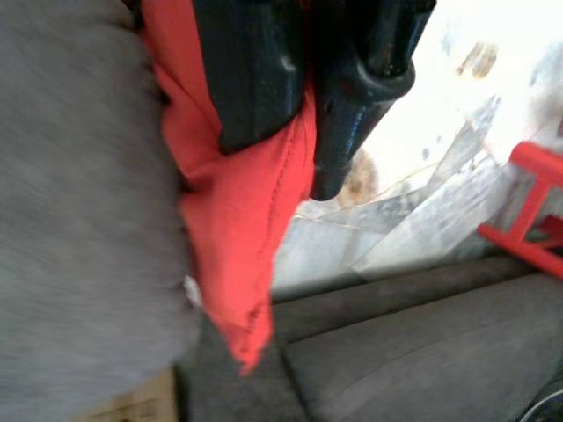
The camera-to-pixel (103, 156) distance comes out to one hundred sixty-seven millimetres.
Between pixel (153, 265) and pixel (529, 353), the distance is one thousand twenty-two millimetres.
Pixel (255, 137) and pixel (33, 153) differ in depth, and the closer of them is pixel (255, 137).
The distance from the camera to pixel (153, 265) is one hundred ninety-eight millimetres.
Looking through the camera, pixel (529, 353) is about eight hundred seventy-two millimetres away.
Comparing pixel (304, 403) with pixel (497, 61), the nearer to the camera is pixel (304, 403).
